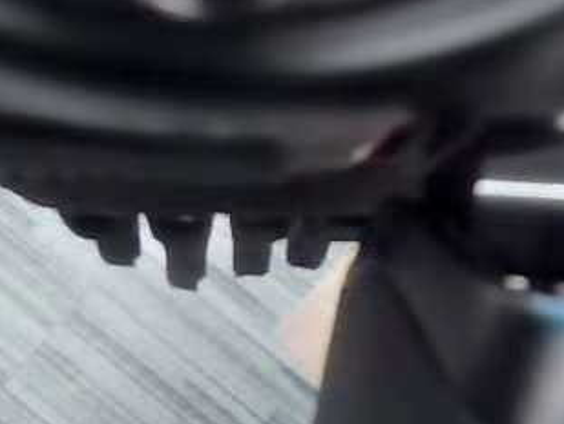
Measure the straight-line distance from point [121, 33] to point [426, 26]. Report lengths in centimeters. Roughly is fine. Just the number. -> 2
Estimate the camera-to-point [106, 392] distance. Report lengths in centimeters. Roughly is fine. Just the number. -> 47
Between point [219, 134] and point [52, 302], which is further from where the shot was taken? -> point [52, 302]
